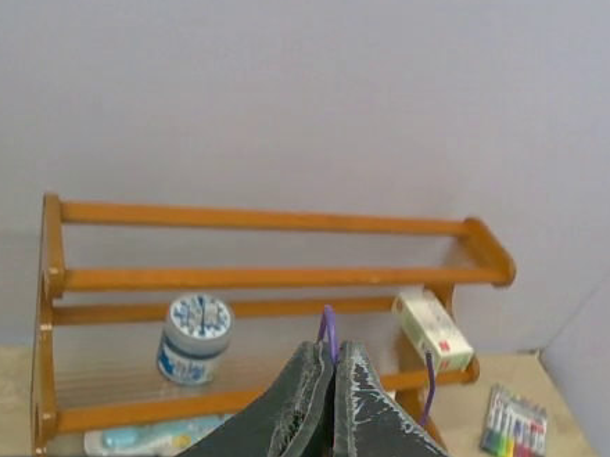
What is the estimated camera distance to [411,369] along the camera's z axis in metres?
0.727

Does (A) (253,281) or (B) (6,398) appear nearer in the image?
(A) (253,281)

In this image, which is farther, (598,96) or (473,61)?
(598,96)

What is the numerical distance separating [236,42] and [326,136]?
0.145 metres

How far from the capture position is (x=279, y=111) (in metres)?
0.636

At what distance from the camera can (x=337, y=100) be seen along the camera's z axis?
25.22 inches

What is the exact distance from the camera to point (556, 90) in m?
0.691

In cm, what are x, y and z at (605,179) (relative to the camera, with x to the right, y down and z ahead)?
(42.7, -7.1, 80.9)

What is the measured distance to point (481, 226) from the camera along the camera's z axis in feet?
2.389

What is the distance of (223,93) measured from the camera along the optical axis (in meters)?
0.612

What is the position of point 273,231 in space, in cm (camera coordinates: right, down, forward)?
(-3.1, 0.4, 63.6)

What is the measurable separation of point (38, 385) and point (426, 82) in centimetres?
48.4

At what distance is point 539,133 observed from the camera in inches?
28.69

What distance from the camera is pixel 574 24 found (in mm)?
636

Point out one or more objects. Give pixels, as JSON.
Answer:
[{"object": "purple strand", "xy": [329, 326]}]

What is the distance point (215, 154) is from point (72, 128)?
13.9 centimetres

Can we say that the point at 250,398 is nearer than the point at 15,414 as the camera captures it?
Yes

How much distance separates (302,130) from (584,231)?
0.491 m
